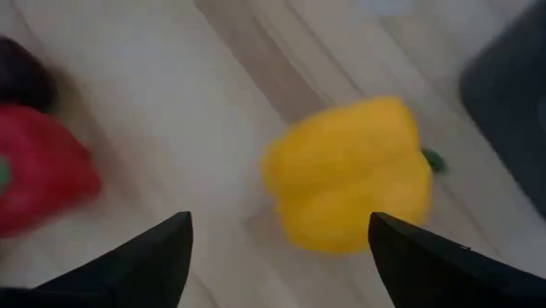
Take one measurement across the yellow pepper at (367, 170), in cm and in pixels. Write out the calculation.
True size ≈ 7.9 cm
Edge pixels: (275, 208), (422, 148)
Apparent size = √((422 - 275)² + (208 - 148)²) = 159 px
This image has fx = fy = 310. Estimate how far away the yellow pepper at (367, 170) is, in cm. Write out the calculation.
Distance = focal length × true size / apparent size = 310 × 7.9 / 159 = 15.4 cm
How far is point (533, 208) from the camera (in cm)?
18.2
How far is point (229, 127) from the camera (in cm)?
21.5
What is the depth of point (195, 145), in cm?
21.8
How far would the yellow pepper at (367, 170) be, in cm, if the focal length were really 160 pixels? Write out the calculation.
Distance = focal length × true size / apparent size = 160 × 7.9 / 159 = 7.9 cm
